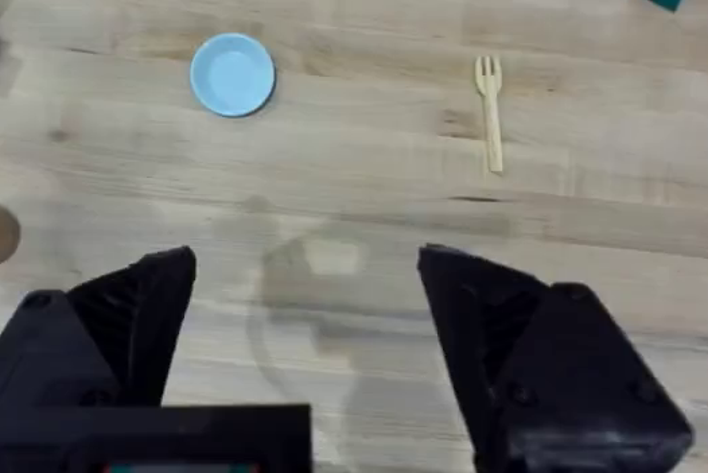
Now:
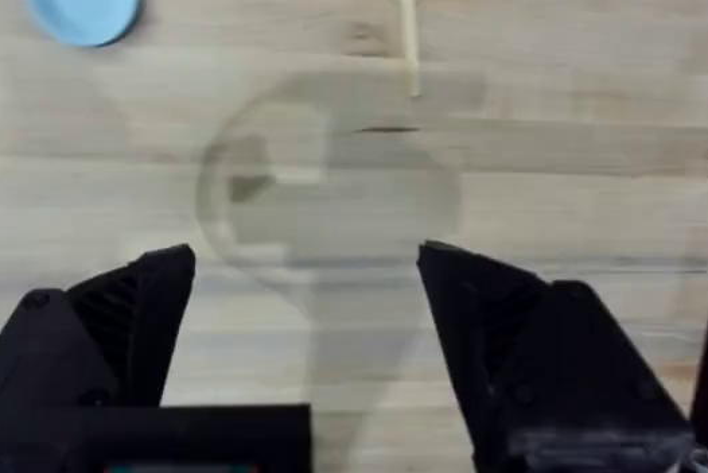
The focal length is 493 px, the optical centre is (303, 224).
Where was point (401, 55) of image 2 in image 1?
[486, 137]
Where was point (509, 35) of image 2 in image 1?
[581, 126]
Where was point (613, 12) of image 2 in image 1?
[674, 112]
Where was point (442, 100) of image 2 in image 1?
[522, 177]
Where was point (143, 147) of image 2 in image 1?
[262, 200]
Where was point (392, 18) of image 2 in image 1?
[478, 107]
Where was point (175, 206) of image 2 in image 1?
[283, 252]
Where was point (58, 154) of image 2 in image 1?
[193, 200]
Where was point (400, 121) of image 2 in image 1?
[484, 193]
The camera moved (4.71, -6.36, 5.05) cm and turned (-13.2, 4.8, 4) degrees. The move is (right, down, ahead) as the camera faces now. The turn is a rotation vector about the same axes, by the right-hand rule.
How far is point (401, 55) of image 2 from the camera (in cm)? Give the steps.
Match in image 1: (486, 137)
Lens distortion: small
With the camera's turn undone = (486, 137) rotated by (13.2, -4.8, -4) degrees = (441, 5)
Shift in y = 5 - 55 = -50 px
Pixels from centre = 5 - 224 = -219 px
Depth = (focal length * move down - pixels from centre * move ahead) / shift = (493 * (-6.36) - (-219) * 5.05) / (-50) = (-3135.48 - (-1105.95)) / (-50) = -2029.53 / (-50) = 40.6 cm
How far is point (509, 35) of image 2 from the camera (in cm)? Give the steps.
Match in image 1: (581, 126)
Lens distortion: small
With the camera's turn undone = (581, 126) rotated by (13.2, -4.8, -4) degrees = (537, -12)
Shift in y = -12 - 35 = -47 px
Pixels from centre = -12 - 224 = -236 px
Depth = (focal length * move down - pixels from centre * move ahead) / shift = (493 * (-6.36) - (-236) * 5.05) / (-47) = (-3135.48 - (-1191.8)) / (-47) = -1943.68 / (-47) = 41.4 cm
